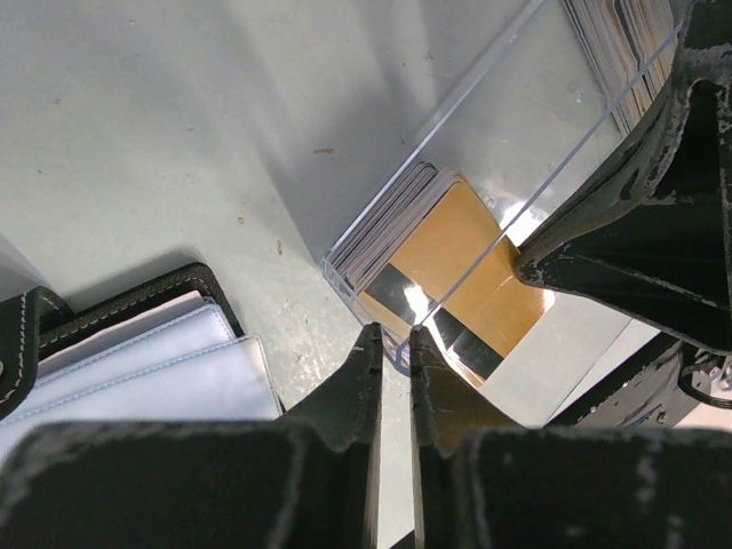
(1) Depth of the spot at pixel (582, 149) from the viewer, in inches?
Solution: 8.7in
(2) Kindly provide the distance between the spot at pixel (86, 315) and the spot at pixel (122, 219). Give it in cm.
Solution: 3.2cm
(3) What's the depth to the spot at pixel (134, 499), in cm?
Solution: 3.2cm
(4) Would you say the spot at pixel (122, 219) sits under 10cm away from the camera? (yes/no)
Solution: No
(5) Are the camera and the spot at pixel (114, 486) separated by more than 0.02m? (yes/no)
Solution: Yes
